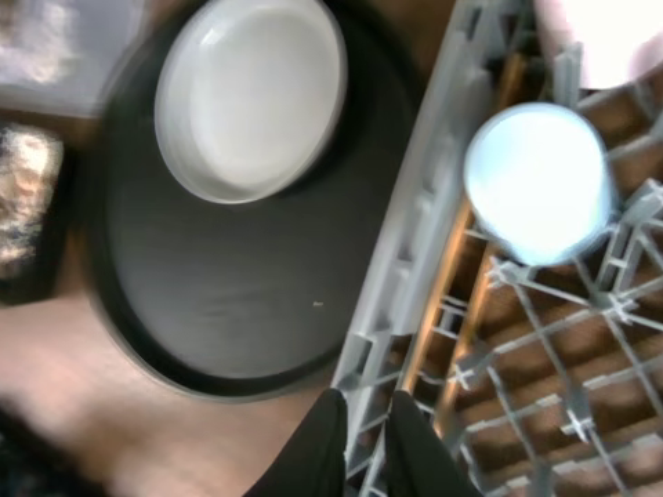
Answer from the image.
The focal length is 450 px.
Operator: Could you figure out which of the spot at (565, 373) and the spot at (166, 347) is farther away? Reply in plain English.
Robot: That would be the spot at (166, 347).
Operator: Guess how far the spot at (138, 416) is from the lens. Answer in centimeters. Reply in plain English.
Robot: It's 42.7 centimeters away.
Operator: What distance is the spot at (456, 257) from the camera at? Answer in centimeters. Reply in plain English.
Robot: Roughly 28.6 centimeters.
